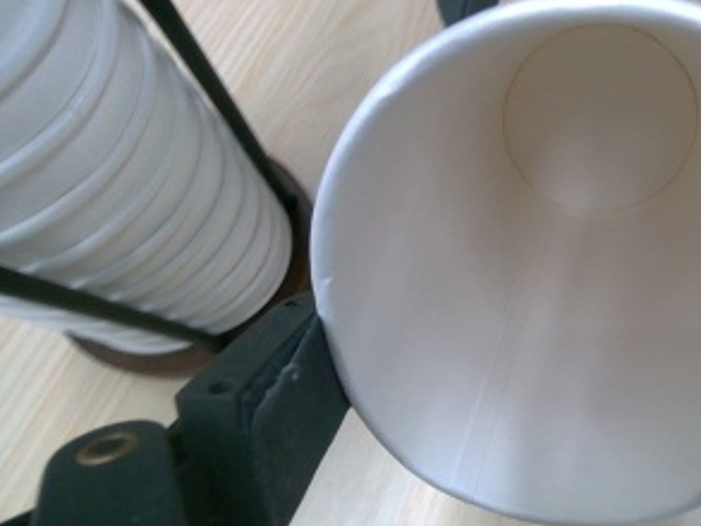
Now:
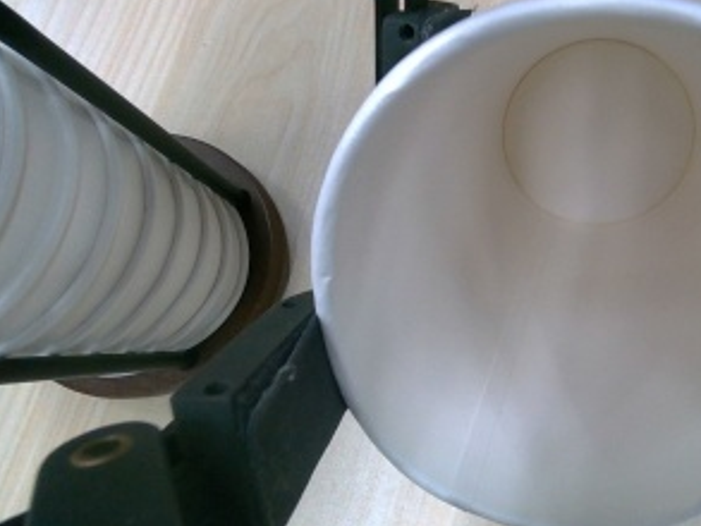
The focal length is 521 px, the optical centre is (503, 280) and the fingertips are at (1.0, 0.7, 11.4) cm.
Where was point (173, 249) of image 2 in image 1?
[233, 228]
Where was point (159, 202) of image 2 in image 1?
[230, 186]
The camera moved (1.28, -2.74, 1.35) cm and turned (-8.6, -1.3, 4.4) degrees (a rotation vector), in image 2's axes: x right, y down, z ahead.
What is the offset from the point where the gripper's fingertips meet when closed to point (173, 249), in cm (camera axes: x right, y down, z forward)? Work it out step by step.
Match in image 1: (233, 228)
Lens distortion: small
With the camera's turn undone = (233, 228) rotated by (8.6, 1.3, -4.4) degrees = (235, 169)
Disparity in y = 169 - 249 = -80 px
Pixels from centre = 169 - 280 = -111 px
Depth = (focal length · move down - pixels from centre · move ahead) / disparity = (521 · (-2.74) - (-111) · 1.35) / (-80) = (-1427.54 - (-149.85)) / (-80) = -1277.69 / (-80) = 16.0 cm
Right of the camera = (x - centre x) · depth / focal length = (173 - 503) · 16.0 / 521 = -10.1 cm
Down from the camera = (y - centre y) · depth / focal length = (249 - 280) · 16.0 / 521 = -1.0 cm
From the fingertips = (right, down, depth) - fingertips = (-10.1, -1.0, 16.0) - (1.0, 0.7, 11.4) = (-11.1, -1.7, 4.6) cm
Would the fingertips close on that exact spot? no
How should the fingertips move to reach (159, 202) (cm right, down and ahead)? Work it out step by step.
Match in image 1: (230, 186)
Lens distortion: small
With the camera's turn undone = (230, 186) rotated by (8.6, 1.3, -4.4) degrees = (226, 126)
Disparity in y = 126 - 202 = -76 px
Pixels from centre = 126 - 280 = -154 px
Depth = (focal length · move down - pixels from centre · move ahead) / disparity = (521 · (-2.74) - (-154) · 1.35) / (-76) = (-1427.54 - (-207.9)) / (-76) = -1219.64 / (-76) = 16.0 cm
Right of the camera = (x - centre x) · depth / focal length = (159 - 503) · 16.0 / 521 = -10.6 cm
Down from the camera = (y - centre y) · depth / focal length = (202 - 280) · 16.0 / 521 = -2.4 cm
From the fingertips = (right, down, depth) - fingertips = (-10.6, -2.4, 16.0) - (1.0, 0.7, 11.4) = (-11.6, -3.1, 4.6) cm
Would the fingertips close on that exact spot? no
